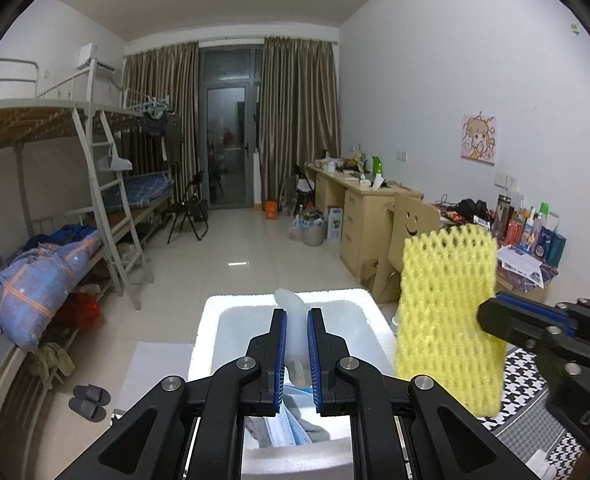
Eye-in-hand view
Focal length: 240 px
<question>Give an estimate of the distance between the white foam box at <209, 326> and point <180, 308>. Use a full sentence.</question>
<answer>The vector from the white foam box at <209, 326> to point <180, 308> has a length of 158 cm.</answer>
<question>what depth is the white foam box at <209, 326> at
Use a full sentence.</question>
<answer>The white foam box at <209, 326> appears at a camera distance of 20 cm.</answer>
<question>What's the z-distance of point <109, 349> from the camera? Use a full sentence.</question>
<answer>Point <109, 349> has a depth from the camera of 107 cm.</answer>
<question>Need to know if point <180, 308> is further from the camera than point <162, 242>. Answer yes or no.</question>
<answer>No.</answer>
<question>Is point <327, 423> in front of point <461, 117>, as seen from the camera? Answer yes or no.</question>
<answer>Yes.</answer>
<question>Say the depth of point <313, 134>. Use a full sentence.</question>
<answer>Point <313, 134> appears at a camera distance of 339 cm.</answer>
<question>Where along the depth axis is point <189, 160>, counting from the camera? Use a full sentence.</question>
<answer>Relative to the camera, point <189, 160> sits at a depth of 318 cm.</answer>
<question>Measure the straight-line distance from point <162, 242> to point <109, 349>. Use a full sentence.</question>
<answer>The real-world distance between point <162, 242> and point <109, 349> is approximately 164 cm.</answer>
